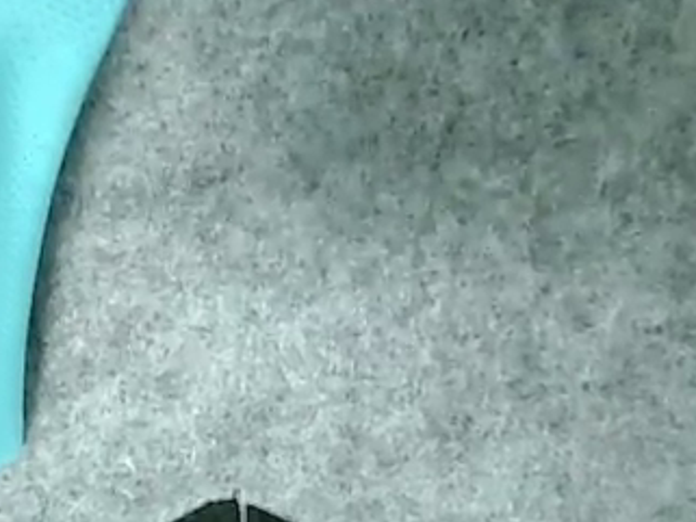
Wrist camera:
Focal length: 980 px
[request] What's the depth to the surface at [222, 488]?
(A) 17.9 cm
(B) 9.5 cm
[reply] (A) 17.9 cm
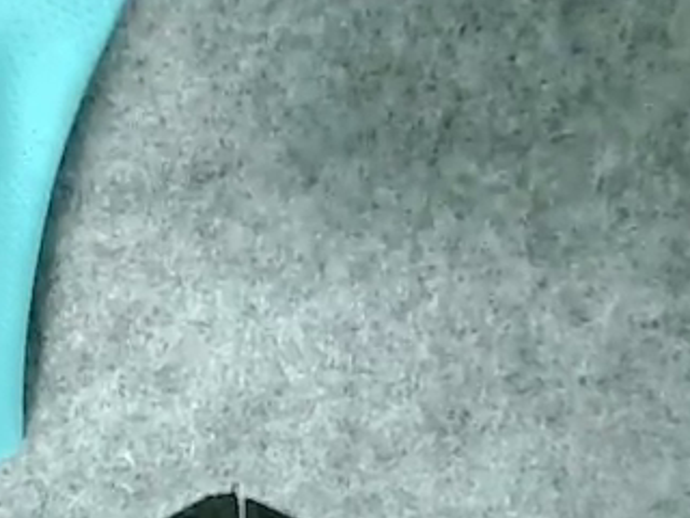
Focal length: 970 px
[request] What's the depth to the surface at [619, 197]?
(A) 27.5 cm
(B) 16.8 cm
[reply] (B) 16.8 cm
